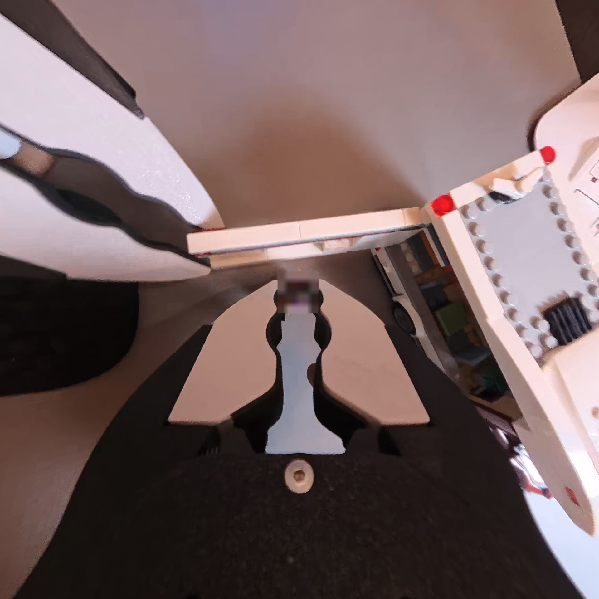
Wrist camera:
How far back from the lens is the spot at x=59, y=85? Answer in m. 0.079
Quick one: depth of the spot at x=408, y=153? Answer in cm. 19.1
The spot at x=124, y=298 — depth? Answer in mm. 159
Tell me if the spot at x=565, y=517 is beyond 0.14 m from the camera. yes
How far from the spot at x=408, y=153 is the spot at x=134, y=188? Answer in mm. 187
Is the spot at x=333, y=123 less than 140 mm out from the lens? no
